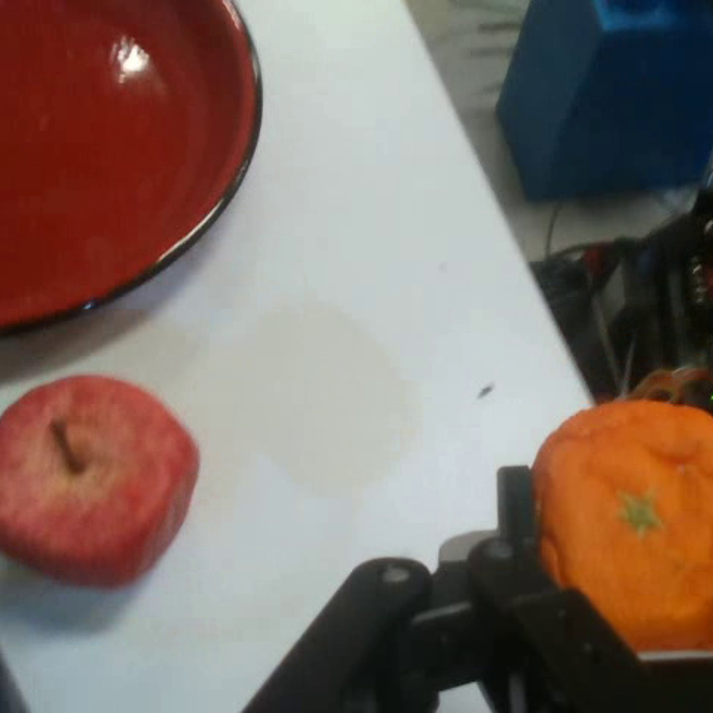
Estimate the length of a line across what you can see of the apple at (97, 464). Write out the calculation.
Actual size ≈ 6.9 cm
Edge pixels: (97, 376), (97, 585)
Size in the image = 585 − 376 = 209 px
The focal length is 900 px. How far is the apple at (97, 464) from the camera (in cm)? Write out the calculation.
Depth = focal length × actual size / size in the image = 900 × 6.9 / 209 = 29.7 cm
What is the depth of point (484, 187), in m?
0.448
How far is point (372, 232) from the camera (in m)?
0.424
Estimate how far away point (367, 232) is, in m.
0.423
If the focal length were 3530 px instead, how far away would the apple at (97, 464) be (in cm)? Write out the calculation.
Depth = focal length × actual size / size in the image = 3530 × 6.9 / 209 = 116.5 cm
